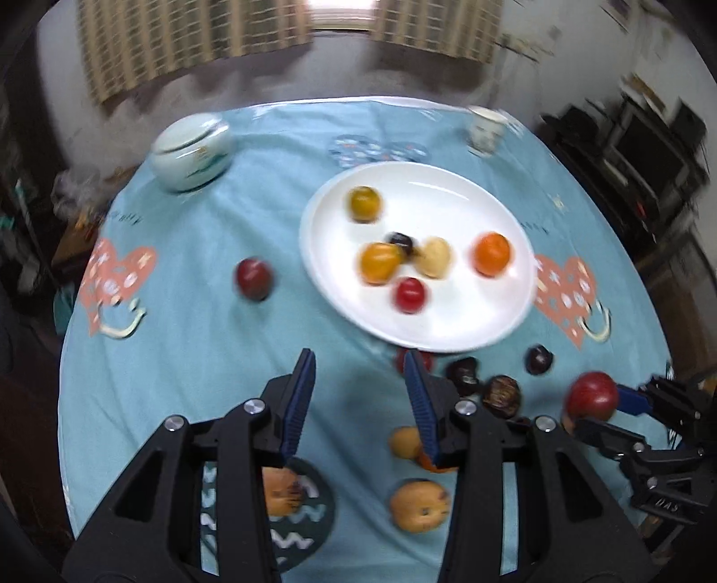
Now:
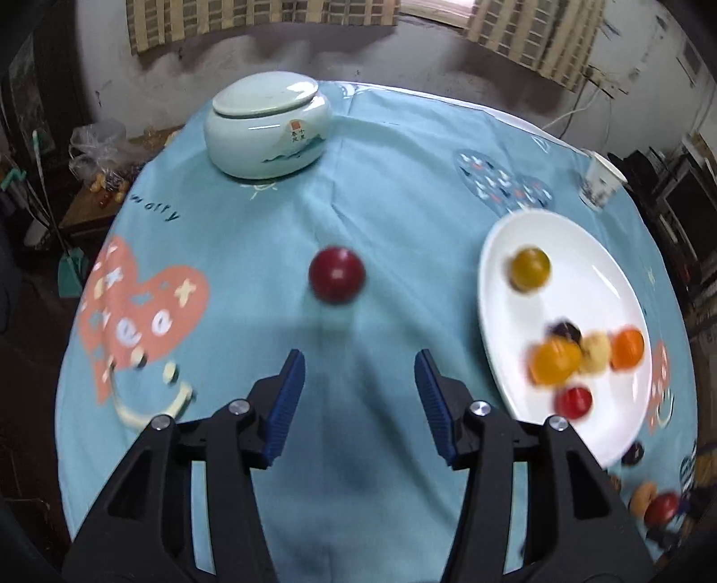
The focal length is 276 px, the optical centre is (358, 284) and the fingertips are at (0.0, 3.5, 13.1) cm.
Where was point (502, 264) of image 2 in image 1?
[342, 205]
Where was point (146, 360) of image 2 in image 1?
[120, 300]
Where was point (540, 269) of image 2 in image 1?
[366, 200]
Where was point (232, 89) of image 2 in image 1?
[165, 134]
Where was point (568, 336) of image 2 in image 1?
[399, 242]
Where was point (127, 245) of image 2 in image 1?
[110, 241]
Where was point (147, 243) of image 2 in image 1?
[122, 240]
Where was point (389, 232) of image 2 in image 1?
[265, 203]
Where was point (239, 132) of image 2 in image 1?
[170, 162]
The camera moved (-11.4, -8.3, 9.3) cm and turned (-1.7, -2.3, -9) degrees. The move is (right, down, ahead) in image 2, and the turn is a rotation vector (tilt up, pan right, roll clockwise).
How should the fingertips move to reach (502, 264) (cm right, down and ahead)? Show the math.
Same point in image 1: (342, 205)
Lens distortion: too large to triangulate
Estimated depth ≈ 20.9 cm
Right of the camera ≈ 12.1 cm
Down from the camera ≈ -1.7 cm
From the fingertips = (right, down, depth) - fingertips = (12.1, -1.7, 20.9) - (0.0, 3.5, 13.1) = (12.1, -5.2, 7.8) cm
Would closing now pinch that exact spot? no
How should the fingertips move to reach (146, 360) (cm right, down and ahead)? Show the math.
Same point in image 1: (120, 300)
Lens distortion: too large to triangulate
Estimated depth ≈ 14.6 cm
Right of the camera ≈ -14.9 cm
Down from the camera ≈ 5.4 cm
From the fingertips = (right, down, depth) - fingertips = (-14.9, 5.4, 14.6) - (0.0, 3.5, 13.1) = (-14.9, 1.9, 1.5) cm
Would closing now pinch that exact spot? no
